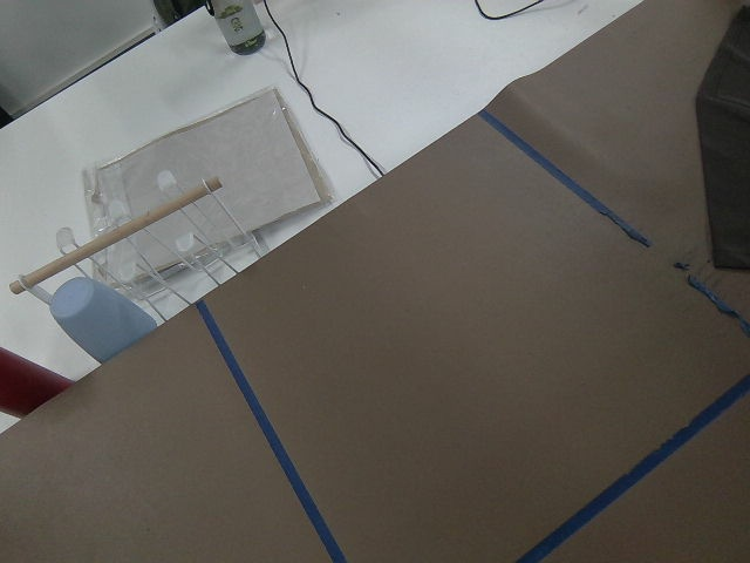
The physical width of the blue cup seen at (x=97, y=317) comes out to 9.2 cm.
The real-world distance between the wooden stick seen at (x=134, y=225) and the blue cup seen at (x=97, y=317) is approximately 10.6 cm.
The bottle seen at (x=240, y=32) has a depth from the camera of 94.7 cm.
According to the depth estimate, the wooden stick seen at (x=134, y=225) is 60.1 cm from the camera.
